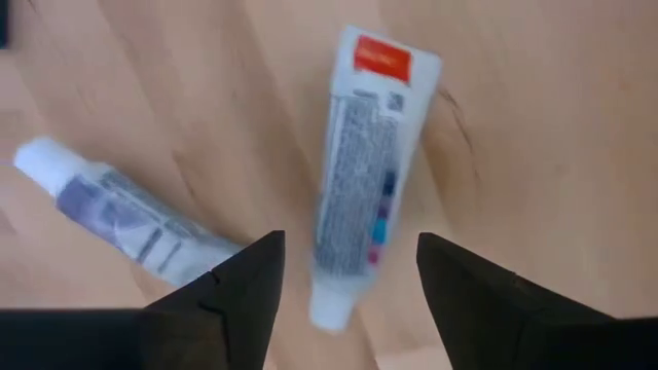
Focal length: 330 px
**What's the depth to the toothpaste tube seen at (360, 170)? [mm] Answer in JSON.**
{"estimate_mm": 105}

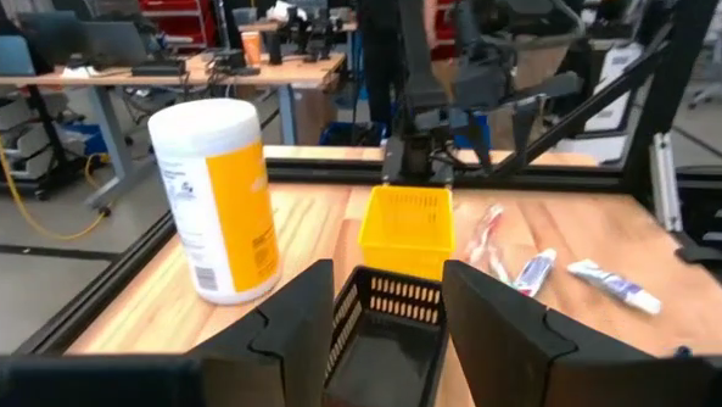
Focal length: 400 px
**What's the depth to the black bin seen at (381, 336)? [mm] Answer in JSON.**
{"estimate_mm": 408}

